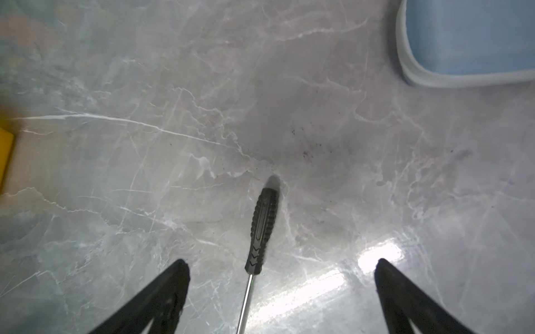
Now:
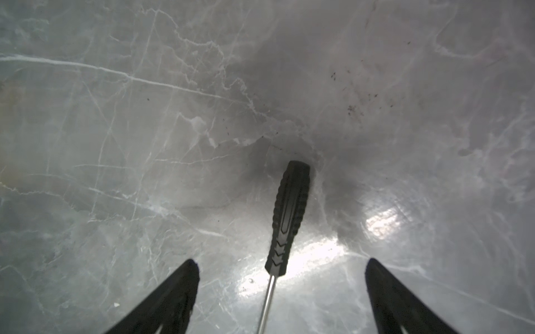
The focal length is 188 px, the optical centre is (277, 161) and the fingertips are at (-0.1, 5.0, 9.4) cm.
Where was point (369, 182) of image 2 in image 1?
[319, 204]
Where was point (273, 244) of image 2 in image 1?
[251, 249]
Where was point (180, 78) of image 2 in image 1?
[194, 131]
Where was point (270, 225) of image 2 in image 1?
[249, 235]
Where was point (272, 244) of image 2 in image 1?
[250, 249]
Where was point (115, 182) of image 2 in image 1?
[140, 203]
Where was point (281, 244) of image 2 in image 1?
[256, 248]
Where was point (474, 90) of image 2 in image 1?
[381, 142]
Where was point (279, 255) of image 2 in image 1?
[254, 257]
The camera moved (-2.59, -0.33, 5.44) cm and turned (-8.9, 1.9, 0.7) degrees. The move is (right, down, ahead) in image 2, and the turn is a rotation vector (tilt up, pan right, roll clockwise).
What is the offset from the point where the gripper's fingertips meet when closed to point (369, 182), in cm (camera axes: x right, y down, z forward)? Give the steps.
Match in image 1: (319, 204)
Lens distortion: small
With the camera's turn undone = (319, 204) rotated by (8.9, -1.9, -0.7) degrees = (312, 173)
Parallax in x = 312 - 369 = -57 px
Pixels from centre = 312 - 277 = 35 px
Depth = (focal length · move right - pixels from centre · move ahead) / parallax = (188 · (-2.59) - 35 · 5.44) / (-57) = (-486.92 - 190.4) / (-57) = -677.32 / (-57) = 11.9 cm
Right of the camera = (x - centre x) · depth / focal length = (369 - 277) · 11.9 / 188 = 5.8 cm
Down from the camera = (y - centre y) · depth / focal length = (182 - 161) · 11.9 / 188 = 1.3 cm
From the fingertips = (right, down, depth) - fingertips = (5.8, 1.3, 11.9) - (-0.1, 5.0, 9.4) = (5.9, -3.7, 2.5) cm
Between the fingers? no
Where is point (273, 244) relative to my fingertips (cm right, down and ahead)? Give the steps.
Match in image 1: (251, 249)
Lens distortion: small
With the camera's turn undone = (251, 249) rotated by (8.9, -1.9, -0.7) degrees = (247, 216)
Parallax in y = 216 - 244 = -28 px
Pixels from centre = 216 - 161 = 55 px
Depth = (focal length · move down - pixels from centre · move ahead) / parallax = (188 · (-0.33) - 55 · 5.44) / (-28) = (-62.04 - 299.2) / (-28) = -361.24 / (-28) = 12.9 cm
Right of the camera ≈ -0.3 cm
Down from the camera ≈ 5.4 cm
From the fingertips = (right, down, depth) - fingertips = (-0.3, 5.4, 12.9) - (-0.1, 5.0, 9.4) = (-0.2, 0.4, 3.5) cm
Between the fingers? no
